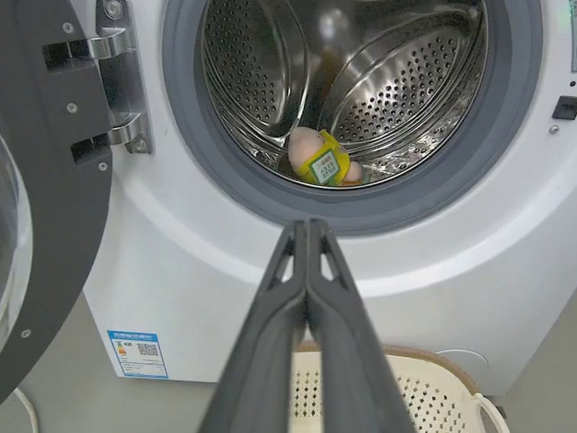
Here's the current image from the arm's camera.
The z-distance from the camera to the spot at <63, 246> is 34 centimeters.
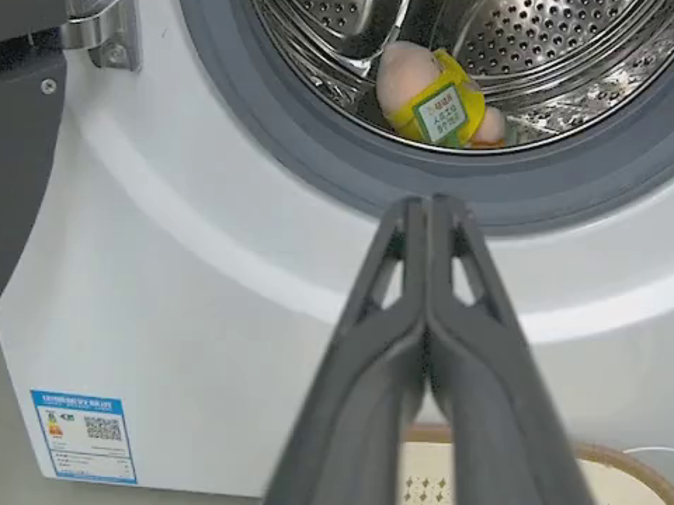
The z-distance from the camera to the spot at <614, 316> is 45 centimeters.
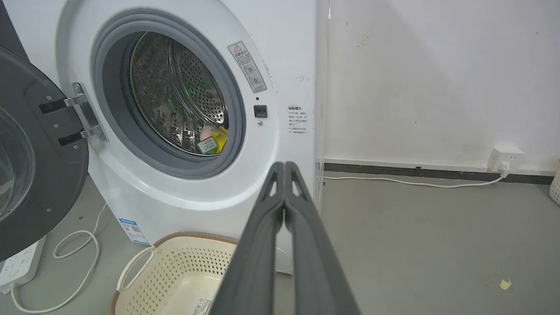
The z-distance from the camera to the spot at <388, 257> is 62 centimeters.
